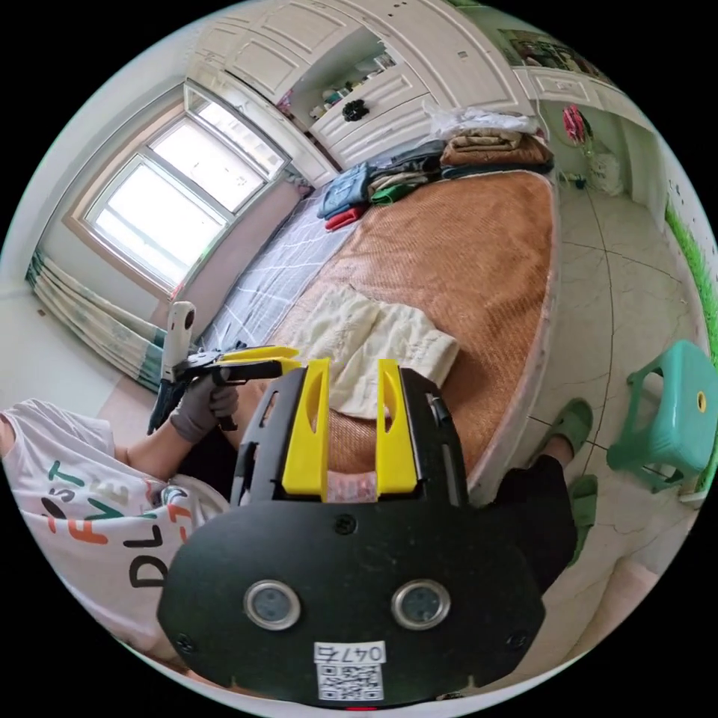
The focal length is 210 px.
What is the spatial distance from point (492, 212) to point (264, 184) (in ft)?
7.70

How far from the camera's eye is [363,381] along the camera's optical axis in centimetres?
31.9

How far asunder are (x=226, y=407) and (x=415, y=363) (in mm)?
264

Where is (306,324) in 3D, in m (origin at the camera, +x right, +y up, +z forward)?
(-0.140, 0.099, 0.518)

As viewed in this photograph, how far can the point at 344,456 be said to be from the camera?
0.896 feet

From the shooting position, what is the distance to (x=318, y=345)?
1.434 ft

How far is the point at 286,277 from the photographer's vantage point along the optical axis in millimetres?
839

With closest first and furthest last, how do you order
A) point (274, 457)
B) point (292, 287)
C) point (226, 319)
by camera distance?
point (274, 457), point (292, 287), point (226, 319)

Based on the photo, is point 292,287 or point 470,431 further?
point 292,287

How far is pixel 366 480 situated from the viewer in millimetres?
190

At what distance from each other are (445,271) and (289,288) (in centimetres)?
59.6

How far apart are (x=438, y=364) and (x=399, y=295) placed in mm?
199

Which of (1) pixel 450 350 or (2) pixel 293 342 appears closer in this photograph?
(1) pixel 450 350

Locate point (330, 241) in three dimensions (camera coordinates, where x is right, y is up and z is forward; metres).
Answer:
(-0.127, 0.500, 0.773)

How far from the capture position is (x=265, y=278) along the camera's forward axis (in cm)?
107.4

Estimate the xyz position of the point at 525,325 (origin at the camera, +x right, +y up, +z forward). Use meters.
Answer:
(0.217, 0.049, 0.223)

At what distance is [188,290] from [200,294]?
11.5 centimetres

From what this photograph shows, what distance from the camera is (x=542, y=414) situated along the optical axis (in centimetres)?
50.5

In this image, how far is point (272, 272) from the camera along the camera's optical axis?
3.432ft

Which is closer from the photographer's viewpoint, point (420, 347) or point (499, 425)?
point (499, 425)

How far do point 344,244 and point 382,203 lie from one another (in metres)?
0.22

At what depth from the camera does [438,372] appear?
0.24 meters

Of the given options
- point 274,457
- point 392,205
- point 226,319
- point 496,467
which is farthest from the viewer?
point 226,319
